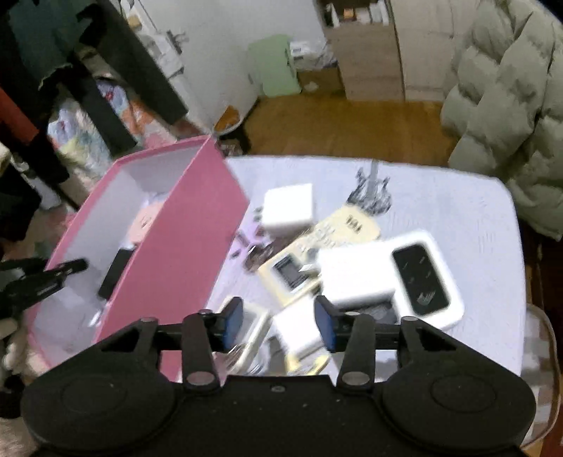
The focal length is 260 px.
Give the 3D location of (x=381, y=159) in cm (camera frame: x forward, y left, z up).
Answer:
(127.7, -55.9, 45.1)

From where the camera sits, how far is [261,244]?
0.288 metres

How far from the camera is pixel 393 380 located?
2.08 inches

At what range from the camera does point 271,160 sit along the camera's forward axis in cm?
37.1

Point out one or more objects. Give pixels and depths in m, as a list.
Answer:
- white charger-like cube [289, 206]: 0.271 m
- white table [457, 197]: 0.238 m
- white block [355, 278]: 0.193 m
- small screen [292, 272]: 0.243 m

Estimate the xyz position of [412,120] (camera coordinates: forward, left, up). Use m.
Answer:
(1.385, -0.872, 0.796)

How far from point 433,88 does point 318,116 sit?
0.879 m

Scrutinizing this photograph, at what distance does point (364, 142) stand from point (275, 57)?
1.203m

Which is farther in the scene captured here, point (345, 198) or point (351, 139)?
point (351, 139)

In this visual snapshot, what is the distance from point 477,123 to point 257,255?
65.7 cm

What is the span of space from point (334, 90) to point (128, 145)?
5.292ft

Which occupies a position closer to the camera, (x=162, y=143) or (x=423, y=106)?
(x=162, y=143)

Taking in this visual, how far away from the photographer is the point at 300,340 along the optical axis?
197 mm

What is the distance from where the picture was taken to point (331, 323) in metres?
0.098

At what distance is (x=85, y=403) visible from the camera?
38 mm

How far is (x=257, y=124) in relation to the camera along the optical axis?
1904mm

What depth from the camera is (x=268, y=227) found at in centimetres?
26.6

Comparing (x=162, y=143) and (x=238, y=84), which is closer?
(x=162, y=143)
